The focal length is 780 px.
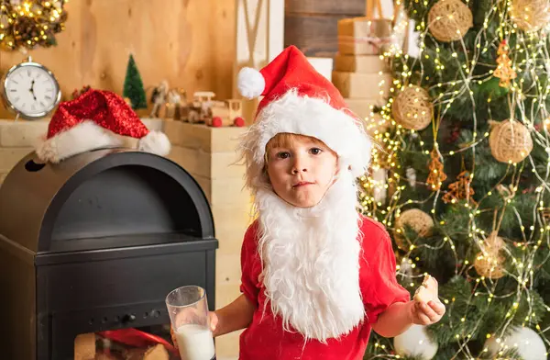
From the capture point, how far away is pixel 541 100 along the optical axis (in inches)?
110

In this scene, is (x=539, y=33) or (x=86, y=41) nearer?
(x=539, y=33)

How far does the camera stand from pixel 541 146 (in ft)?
9.36

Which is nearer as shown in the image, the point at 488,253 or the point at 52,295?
the point at 52,295

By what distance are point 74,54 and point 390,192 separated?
147 cm

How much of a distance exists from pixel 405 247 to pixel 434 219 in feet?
0.50

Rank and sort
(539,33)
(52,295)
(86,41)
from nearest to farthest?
(52,295)
(539,33)
(86,41)

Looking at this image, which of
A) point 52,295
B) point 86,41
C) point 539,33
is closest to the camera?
point 52,295

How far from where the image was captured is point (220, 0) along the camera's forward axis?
356cm

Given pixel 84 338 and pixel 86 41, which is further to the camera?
pixel 86 41

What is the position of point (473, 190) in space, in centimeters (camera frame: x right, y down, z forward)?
(74, 4, 289)

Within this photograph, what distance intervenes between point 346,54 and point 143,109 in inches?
37.3

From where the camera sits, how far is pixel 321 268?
1813 millimetres

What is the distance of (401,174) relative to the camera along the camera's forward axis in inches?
118

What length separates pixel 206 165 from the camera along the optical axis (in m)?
3.16

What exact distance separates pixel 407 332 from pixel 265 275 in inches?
47.3

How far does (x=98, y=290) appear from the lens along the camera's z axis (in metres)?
2.46

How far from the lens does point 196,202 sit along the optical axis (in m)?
2.63

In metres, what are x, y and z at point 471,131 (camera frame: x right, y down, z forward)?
(0.74, -0.18, 2.90)

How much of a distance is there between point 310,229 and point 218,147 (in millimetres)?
1328

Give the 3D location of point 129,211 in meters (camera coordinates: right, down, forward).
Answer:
(-0.50, 0.11, 2.68)

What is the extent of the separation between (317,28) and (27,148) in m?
1.50

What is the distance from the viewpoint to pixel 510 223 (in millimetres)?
2895
